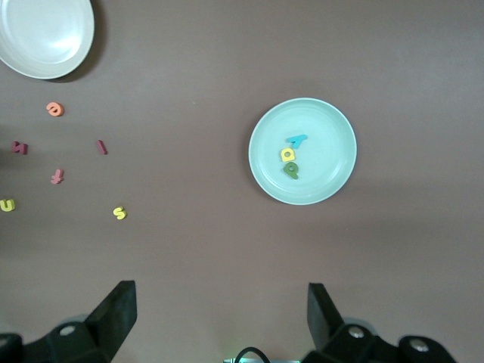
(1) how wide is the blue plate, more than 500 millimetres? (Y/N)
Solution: N
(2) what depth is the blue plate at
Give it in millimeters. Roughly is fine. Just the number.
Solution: 561
